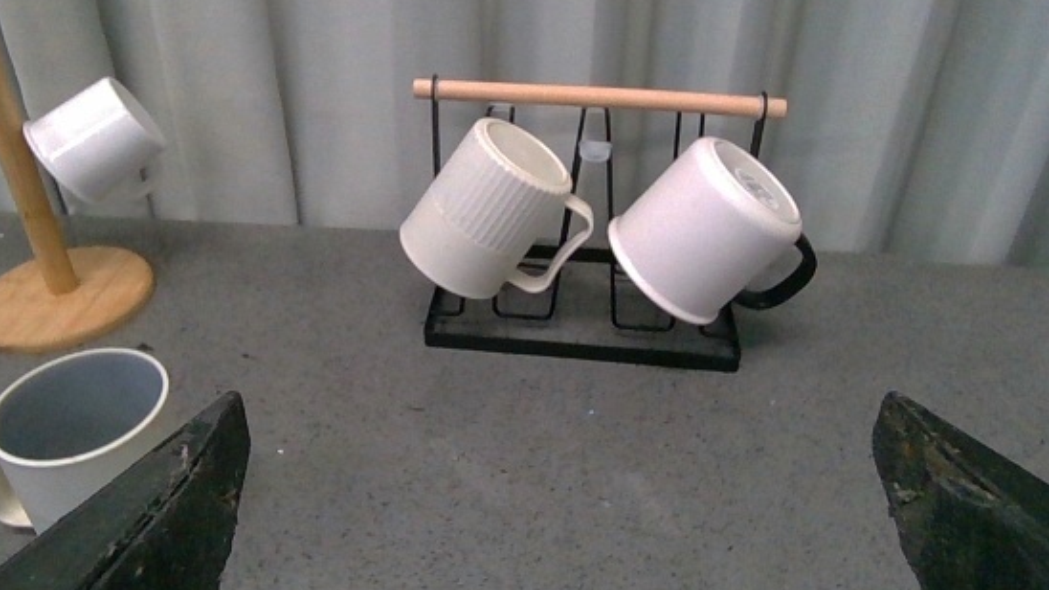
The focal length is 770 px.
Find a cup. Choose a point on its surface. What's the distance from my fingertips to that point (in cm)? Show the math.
Where the fingertips would meet: pixel (543, 412), depth ~ 10.0 cm
Cup: pixel (502, 188), depth ~ 46.8 cm
Ahead = object depth - fingertip depth = 46.8 - 10.0 = 36.8 cm
Right of the fingertips ~ 0.3 cm
Down from the fingertips ~ -5.4 cm
Distance = sqrt(ahead**2 + right**2 + down**2) = sqrt(36.8**2 + 0.3**2 + (-5.4)**2) = 37.2 cm
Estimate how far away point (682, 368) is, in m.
0.538
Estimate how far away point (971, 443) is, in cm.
8.6
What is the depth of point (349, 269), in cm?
64.9
